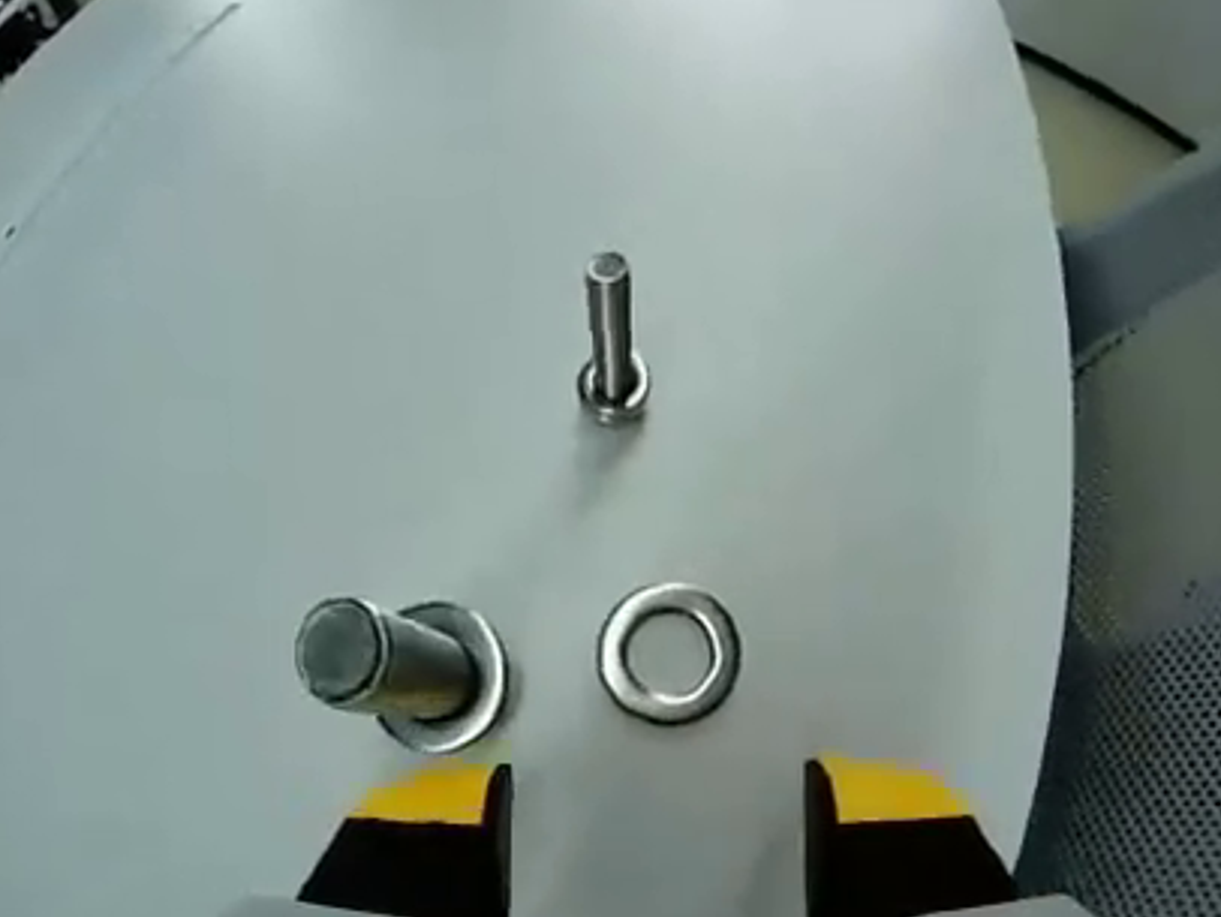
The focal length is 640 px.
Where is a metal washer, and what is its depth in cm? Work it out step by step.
Pixel: (663, 708)
Endpoints: (599, 653), (738, 653)
Span in the image = 738 − 599 = 139 px
Actual span ≈ 3.5 cm
Distance from the camera = focal length × actual span / span in the image = 640 × 3.5 / 139 = 16.1 cm
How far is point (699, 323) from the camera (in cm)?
19.7
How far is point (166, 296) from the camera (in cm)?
20.4
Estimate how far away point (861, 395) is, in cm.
18.9
